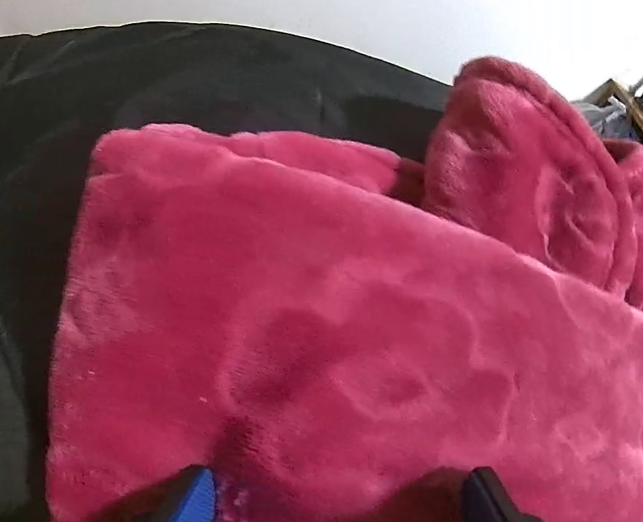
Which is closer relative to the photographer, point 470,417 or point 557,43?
point 470,417

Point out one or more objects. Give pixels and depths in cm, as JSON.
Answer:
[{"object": "thick magenta plush fleece garment", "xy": [345, 318], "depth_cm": 12.3}]

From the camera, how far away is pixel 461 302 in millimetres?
131

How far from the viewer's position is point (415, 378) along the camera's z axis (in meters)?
0.120

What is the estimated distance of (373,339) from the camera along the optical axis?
12.2cm

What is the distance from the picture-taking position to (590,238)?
17.8 centimetres

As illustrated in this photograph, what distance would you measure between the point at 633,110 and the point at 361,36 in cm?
98.4

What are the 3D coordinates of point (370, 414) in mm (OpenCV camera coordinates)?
(14, 42, 114)

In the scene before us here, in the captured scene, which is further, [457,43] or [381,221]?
[457,43]

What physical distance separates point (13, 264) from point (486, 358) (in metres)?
0.186

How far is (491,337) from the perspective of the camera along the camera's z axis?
0.129 meters

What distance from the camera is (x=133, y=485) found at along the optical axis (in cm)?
9.8

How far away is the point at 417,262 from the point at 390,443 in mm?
56

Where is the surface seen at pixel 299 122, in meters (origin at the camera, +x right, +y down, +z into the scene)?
(-0.013, -0.084, 0.250)

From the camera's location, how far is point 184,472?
10.1 centimetres

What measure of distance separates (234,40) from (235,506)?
29.3cm

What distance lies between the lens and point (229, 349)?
115 mm

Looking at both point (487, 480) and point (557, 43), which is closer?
point (487, 480)
